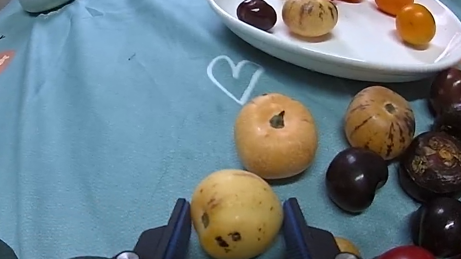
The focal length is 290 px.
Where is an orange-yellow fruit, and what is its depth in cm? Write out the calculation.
Position in the image: (276, 135)
Edges: (267, 93), (284, 179)
Size in pixels = sqrt((284 - 267)^2 + (179 - 93)^2) = 88 px
Physical size: about 4.5 cm
Distance from the camera = focal length * physical size / size in pixels = 290 * 4.5 / 88 = 14.8 cm
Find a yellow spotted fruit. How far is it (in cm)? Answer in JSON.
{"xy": [237, 222], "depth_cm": 10.2}
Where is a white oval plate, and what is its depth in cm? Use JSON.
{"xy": [358, 50], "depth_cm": 21.6}
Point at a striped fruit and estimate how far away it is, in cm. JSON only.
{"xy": [380, 121], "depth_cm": 13.5}
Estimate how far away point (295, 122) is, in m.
0.141
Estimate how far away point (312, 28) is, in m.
0.209
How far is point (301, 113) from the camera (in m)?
0.145
